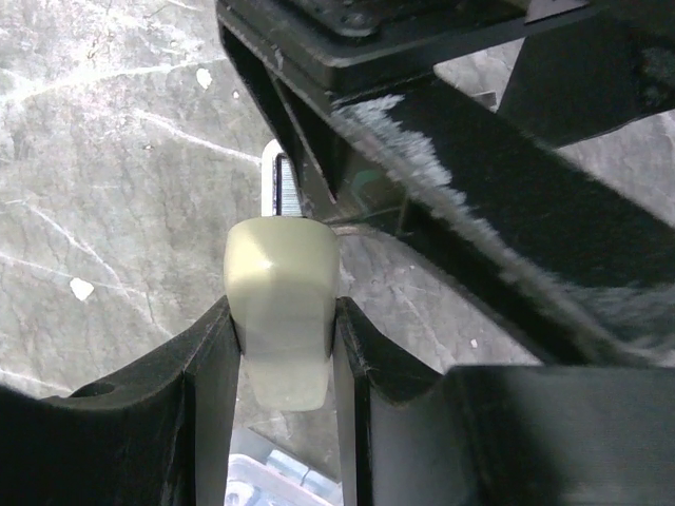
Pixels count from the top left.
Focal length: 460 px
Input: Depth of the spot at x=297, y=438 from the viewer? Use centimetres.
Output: 21.6 cm
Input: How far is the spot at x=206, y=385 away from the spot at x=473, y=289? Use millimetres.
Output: 59 mm
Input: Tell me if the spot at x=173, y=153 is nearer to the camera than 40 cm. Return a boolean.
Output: true
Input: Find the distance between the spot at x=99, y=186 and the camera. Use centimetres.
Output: 19.1 cm
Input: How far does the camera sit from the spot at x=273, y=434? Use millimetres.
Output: 215 mm
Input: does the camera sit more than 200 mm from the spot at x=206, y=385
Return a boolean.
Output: false
